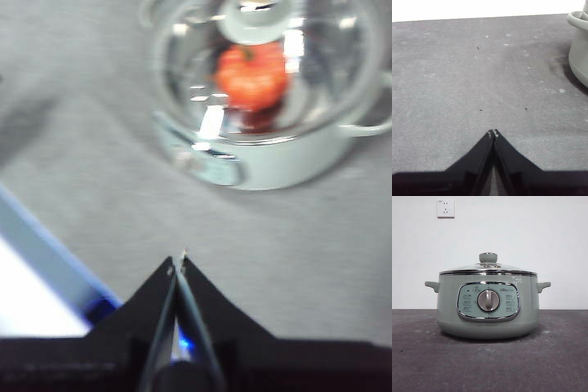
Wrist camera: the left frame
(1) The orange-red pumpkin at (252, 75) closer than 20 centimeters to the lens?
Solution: No.
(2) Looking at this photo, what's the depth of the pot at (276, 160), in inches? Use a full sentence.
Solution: The pot at (276, 160) appears at a camera distance of 14.4 inches.
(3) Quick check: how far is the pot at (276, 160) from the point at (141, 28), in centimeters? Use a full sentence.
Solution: Taking depth into account, the pot at (276, 160) and the point at (141, 28) are 36.4 centimeters apart.
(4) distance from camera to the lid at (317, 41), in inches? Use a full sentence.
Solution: From the lens, the lid at (317, 41) is about 17.8 inches away.
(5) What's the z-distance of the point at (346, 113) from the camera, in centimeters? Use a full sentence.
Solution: The point at (346, 113) appears at a camera distance of 34.0 centimeters.
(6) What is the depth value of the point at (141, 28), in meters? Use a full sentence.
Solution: The point at (141, 28) appears at a camera distance of 0.589 meters.
